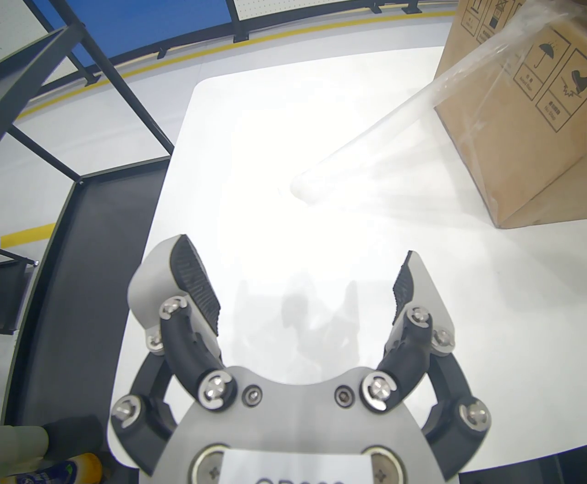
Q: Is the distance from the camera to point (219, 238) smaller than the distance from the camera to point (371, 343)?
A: nope
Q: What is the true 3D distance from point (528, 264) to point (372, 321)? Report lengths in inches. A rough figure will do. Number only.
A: 7
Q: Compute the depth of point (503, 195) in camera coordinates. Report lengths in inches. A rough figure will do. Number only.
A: 8
